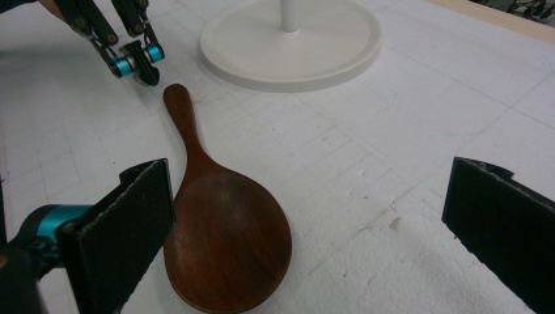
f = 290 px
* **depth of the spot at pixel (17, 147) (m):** 0.245
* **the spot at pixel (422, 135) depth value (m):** 0.227
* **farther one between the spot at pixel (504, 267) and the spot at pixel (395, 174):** spot at pixel (395, 174)
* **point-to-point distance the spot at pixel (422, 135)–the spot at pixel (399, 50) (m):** 0.129
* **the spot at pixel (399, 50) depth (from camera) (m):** 0.309
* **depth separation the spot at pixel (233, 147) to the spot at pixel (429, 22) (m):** 0.113
